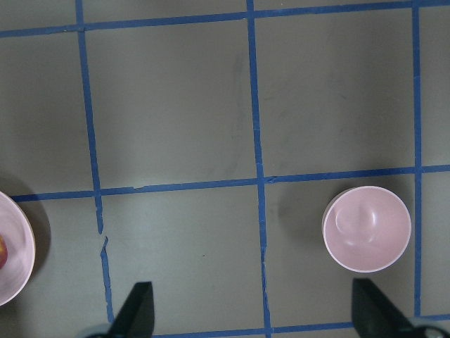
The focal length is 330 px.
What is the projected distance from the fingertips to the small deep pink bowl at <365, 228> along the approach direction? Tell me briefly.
Something like 12.8 inches.

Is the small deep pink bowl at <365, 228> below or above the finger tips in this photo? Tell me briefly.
The small deep pink bowl at <365, 228> appears above the finger tips in the photo.

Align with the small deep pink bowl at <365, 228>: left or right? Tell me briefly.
The answer is right.

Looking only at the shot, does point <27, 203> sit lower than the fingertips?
No.

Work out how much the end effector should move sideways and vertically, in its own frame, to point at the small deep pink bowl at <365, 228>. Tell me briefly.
Move 7.7 inches right and 2.5 inches down.

